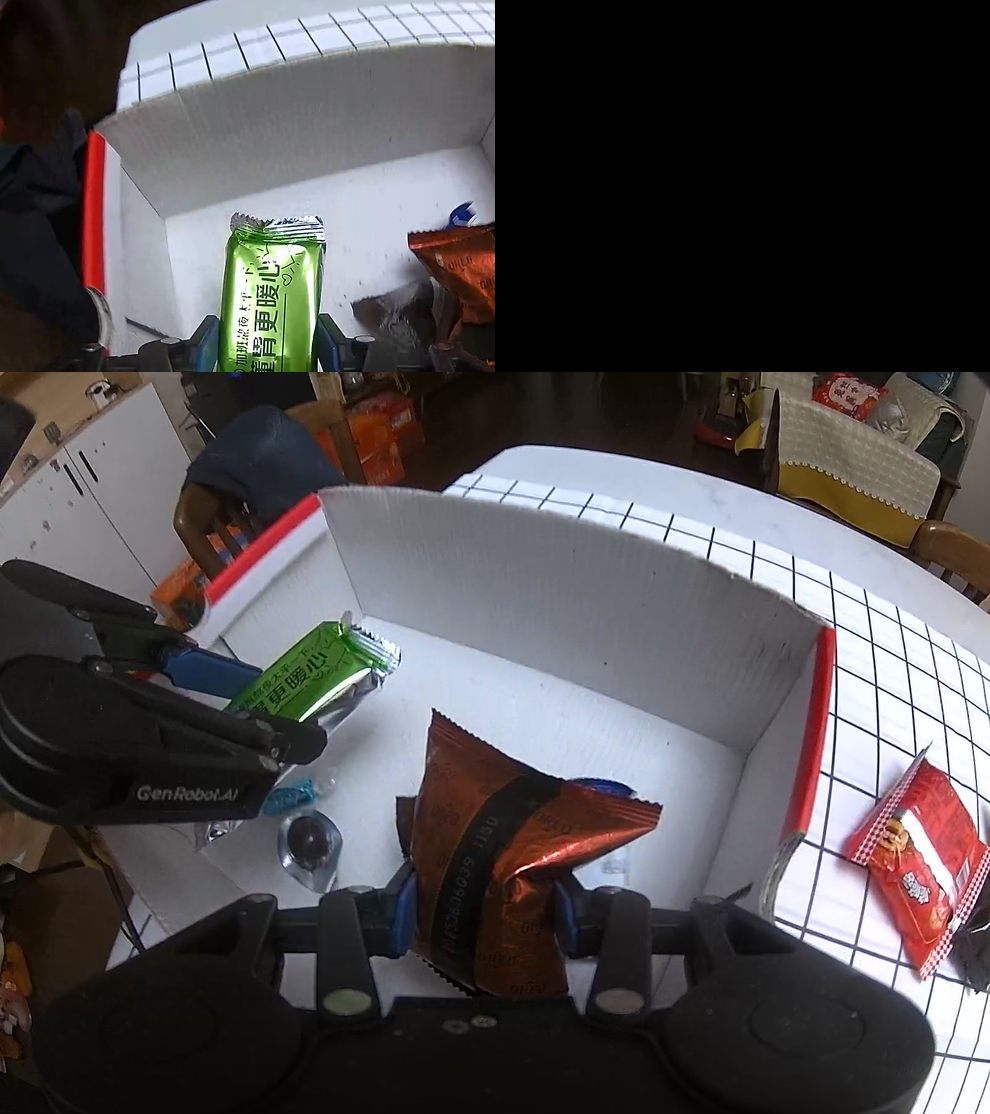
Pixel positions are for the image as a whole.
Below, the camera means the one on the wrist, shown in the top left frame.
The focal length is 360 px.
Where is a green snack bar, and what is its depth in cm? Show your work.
Location: (274, 302)
Edge pixels: (220, 317), (316, 322)
Span in pixels = √((316 - 220)² + (322 - 317)²) = 96 px
Physical span ≈ 4.1 cm
Distance = focal length · physical span / span in pixels = 360 · 4.1 / 96 = 15.4 cm
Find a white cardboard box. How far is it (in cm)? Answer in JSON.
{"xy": [319, 111], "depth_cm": 20.5}
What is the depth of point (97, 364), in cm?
8.2
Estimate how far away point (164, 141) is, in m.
0.20
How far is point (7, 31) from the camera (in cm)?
206.3
